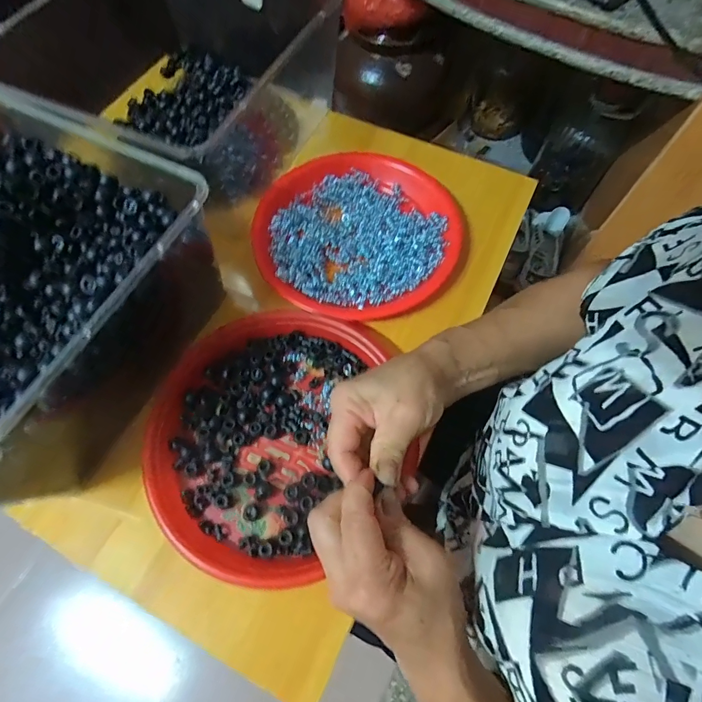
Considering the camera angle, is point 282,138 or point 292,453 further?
point 282,138

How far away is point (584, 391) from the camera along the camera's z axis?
0.215m

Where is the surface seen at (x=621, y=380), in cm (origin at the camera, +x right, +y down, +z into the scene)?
(14.0, 1.5, 20.4)

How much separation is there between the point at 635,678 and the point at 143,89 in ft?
2.460

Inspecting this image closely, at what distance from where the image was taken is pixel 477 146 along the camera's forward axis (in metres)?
1.256

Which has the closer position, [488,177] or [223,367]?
[223,367]

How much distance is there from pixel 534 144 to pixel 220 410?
1255mm

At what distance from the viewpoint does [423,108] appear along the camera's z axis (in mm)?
1130

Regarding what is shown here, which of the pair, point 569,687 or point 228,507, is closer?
point 569,687

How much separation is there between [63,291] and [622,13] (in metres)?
0.688

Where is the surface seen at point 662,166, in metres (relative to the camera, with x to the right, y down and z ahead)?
(0.450, -0.267, 0.571)

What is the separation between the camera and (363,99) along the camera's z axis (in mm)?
1067

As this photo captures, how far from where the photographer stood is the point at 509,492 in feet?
0.790

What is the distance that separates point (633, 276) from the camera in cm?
27.5

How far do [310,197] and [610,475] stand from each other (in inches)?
16.67

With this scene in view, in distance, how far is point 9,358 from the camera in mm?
309

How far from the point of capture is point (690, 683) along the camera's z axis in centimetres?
14.9

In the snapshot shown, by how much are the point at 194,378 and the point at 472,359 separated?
10.45 inches

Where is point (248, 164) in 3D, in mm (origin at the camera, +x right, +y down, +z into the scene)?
(-127, -233, 493)

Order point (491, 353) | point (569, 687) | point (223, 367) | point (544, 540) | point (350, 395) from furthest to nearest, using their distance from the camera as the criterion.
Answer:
point (223, 367), point (491, 353), point (350, 395), point (544, 540), point (569, 687)

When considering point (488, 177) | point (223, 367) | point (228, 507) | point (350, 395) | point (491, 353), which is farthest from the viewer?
point (488, 177)

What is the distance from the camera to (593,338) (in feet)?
0.771

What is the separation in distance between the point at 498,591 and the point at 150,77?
71.5 cm
